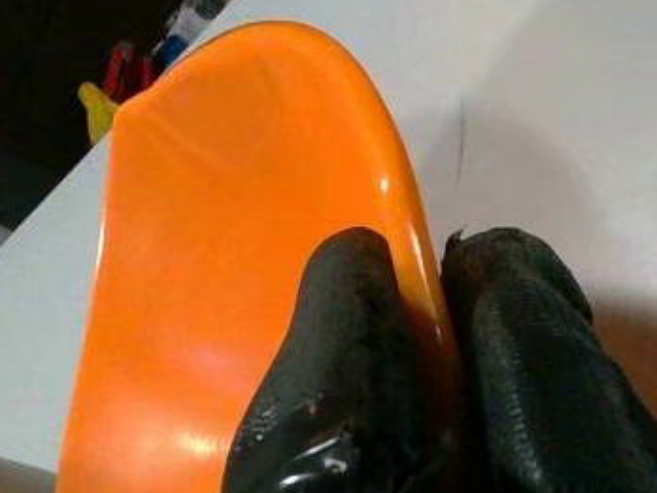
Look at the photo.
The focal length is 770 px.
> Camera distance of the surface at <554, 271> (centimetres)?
8.4 centimetres
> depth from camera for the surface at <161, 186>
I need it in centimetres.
19.5 centimetres
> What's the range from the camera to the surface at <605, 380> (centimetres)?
6.6 centimetres
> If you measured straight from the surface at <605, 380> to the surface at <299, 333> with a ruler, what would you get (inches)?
1.1 inches
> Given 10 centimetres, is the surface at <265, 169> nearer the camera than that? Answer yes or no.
no
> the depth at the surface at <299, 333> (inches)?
3.0 inches
